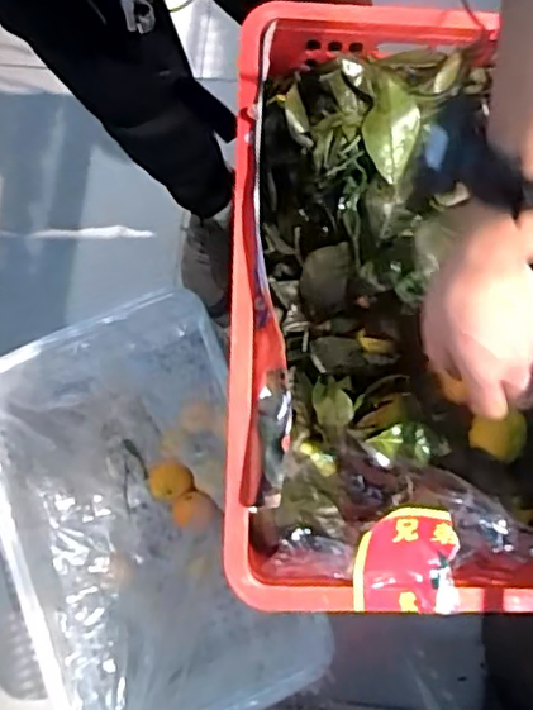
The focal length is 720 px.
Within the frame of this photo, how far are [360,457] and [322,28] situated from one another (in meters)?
0.395

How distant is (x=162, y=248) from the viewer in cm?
134.4

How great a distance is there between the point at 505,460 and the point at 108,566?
65.8 centimetres

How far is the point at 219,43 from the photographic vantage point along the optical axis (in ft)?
4.526

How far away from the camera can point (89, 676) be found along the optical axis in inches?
39.99

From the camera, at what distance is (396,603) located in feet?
1.818

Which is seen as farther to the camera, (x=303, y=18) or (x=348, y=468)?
(x=348, y=468)

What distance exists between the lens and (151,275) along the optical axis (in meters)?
1.338

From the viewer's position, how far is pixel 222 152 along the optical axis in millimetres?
1135

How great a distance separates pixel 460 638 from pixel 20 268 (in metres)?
0.997

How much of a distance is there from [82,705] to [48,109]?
1015 millimetres

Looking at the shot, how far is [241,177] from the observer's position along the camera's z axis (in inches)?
22.93

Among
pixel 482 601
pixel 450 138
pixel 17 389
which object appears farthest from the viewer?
pixel 17 389

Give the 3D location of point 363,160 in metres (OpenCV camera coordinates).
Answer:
(0.091, -0.183, 0.653)

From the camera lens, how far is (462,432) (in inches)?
26.58

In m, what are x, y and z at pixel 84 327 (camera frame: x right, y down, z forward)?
(-0.257, -0.044, 1.042)

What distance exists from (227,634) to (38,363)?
19.72 inches

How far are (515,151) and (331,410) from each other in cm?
34.4

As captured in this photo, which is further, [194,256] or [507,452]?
[194,256]

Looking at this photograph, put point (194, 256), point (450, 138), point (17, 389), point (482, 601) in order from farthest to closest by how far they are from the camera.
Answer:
point (194, 256) > point (17, 389) > point (482, 601) > point (450, 138)

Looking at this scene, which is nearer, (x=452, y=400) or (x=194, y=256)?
(x=452, y=400)

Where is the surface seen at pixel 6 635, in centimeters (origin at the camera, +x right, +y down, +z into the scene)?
(-43.5, 46.4, 132.3)

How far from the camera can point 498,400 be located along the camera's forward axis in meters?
0.542
